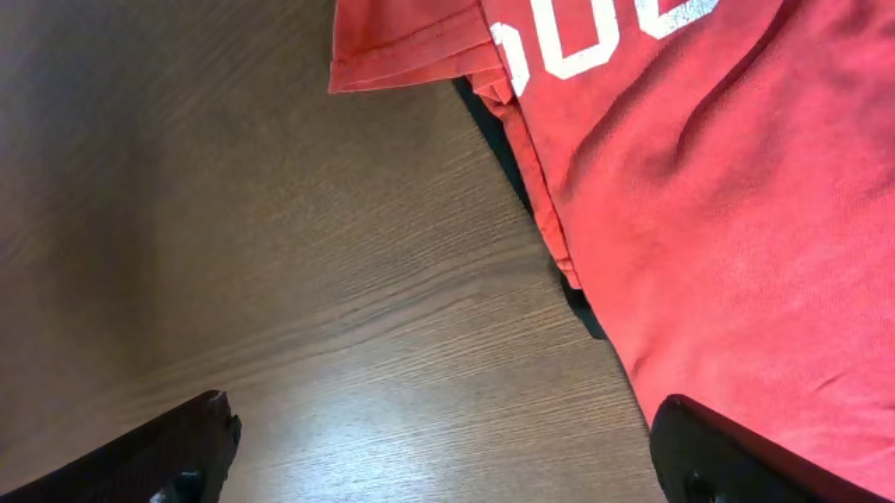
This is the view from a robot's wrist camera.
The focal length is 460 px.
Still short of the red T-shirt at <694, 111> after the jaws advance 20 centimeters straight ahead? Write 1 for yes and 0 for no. 0
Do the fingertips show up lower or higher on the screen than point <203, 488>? higher
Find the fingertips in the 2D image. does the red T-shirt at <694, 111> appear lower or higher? higher
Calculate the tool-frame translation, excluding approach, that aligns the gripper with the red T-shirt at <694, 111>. right: 9.2 centimeters; up: 4.9 centimeters
